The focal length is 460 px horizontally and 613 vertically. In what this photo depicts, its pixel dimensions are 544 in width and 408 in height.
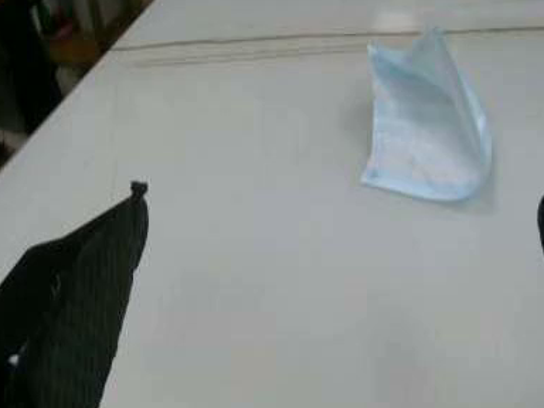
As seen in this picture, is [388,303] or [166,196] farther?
[166,196]

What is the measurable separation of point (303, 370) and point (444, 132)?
18.4 cm

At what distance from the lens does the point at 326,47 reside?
462 millimetres

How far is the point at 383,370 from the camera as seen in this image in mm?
250

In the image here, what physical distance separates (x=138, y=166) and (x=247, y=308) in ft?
0.541

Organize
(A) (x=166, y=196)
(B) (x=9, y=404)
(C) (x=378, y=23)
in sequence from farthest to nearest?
(C) (x=378, y=23)
(A) (x=166, y=196)
(B) (x=9, y=404)

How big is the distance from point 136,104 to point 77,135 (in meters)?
0.060

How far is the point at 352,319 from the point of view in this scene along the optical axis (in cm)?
27.3

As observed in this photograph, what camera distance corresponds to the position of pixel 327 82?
0.424 meters

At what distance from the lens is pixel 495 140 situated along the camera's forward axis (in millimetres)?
337

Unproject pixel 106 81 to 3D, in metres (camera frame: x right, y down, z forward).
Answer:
(-0.175, -0.098, 0.497)

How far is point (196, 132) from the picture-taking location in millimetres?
414

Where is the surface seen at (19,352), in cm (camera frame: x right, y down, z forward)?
(-3.9, 1.7, 7.2)

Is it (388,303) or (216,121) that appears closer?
(388,303)

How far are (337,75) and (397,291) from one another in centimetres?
19.9

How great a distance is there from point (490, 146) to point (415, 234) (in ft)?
0.288

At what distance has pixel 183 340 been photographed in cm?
28.7

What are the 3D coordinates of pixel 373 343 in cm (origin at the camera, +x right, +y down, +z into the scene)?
(5.8, 6.0, 26.1)

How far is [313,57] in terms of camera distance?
453 millimetres

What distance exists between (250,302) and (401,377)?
100mm

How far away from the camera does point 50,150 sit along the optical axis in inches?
17.25

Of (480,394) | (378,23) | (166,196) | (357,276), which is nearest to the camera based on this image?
(480,394)

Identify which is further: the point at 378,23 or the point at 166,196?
the point at 378,23
